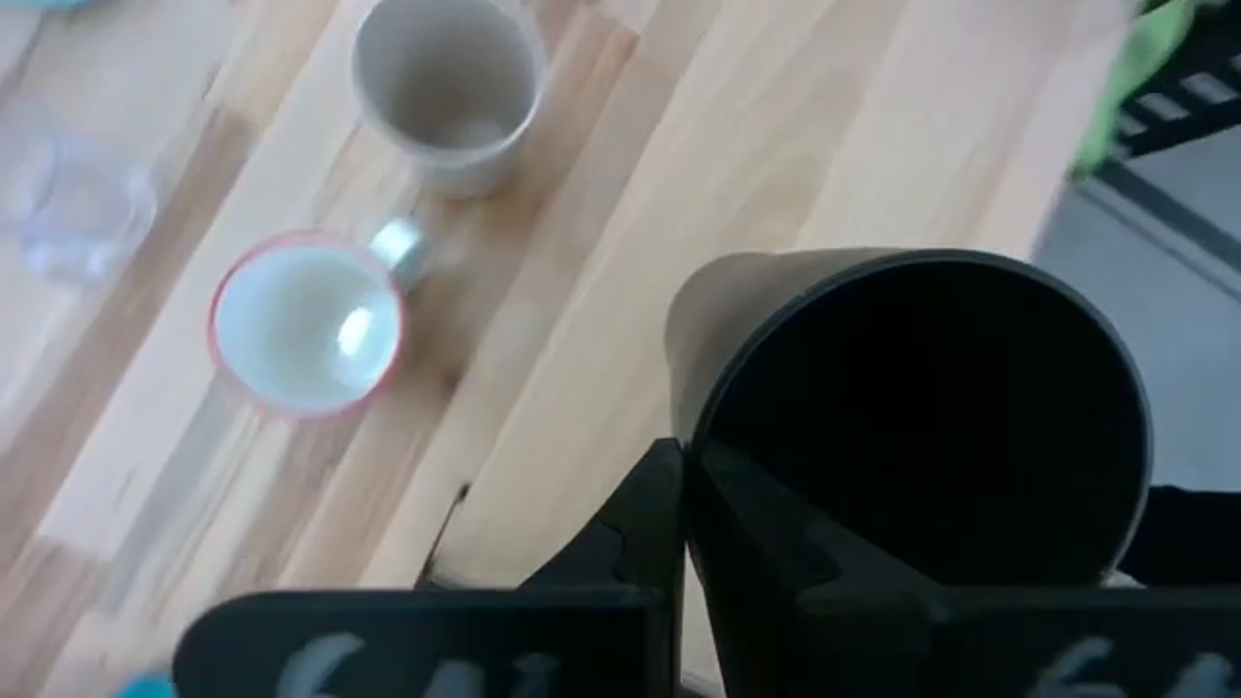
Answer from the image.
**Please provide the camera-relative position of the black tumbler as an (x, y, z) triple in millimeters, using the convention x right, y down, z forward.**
(68, 5, 150)

